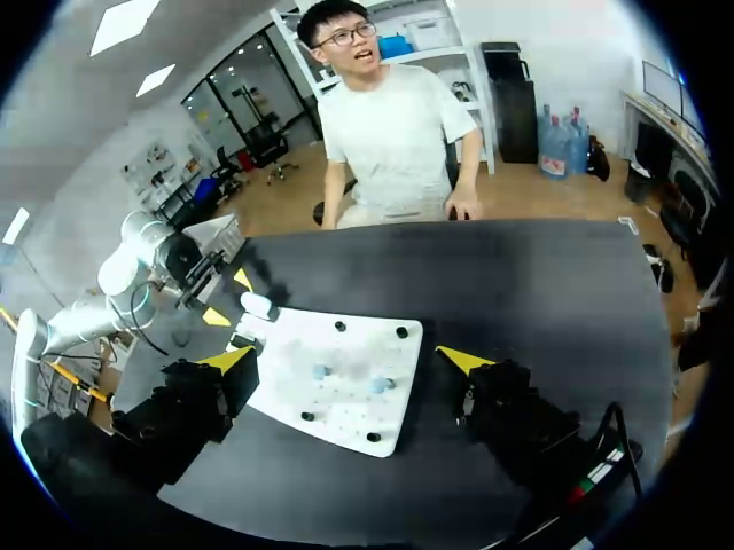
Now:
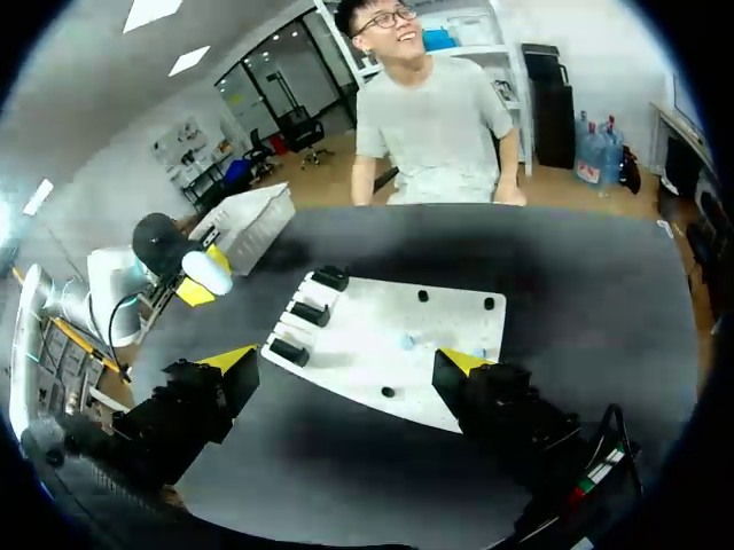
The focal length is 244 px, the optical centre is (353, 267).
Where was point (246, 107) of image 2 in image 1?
[212, 124]
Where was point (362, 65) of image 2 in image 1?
[320, 78]
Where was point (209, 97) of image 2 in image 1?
[176, 116]
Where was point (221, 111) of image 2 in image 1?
[189, 130]
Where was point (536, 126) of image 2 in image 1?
[497, 124]
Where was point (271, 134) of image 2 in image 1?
[237, 151]
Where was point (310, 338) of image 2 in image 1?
hidden
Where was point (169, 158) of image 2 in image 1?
[139, 181]
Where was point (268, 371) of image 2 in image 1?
hidden
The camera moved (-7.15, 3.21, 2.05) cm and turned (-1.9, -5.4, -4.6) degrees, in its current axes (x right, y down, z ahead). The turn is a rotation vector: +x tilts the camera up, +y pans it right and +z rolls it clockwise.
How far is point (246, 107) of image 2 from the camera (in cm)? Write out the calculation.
In image 1: (212, 124)
Lens distortion: too large to triangulate
Estimated depth ≈ 361.0 cm
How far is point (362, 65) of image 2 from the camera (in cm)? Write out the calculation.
In image 1: (320, 78)
Lens distortion: too large to triangulate
Estimated depth ≈ 136.5 cm
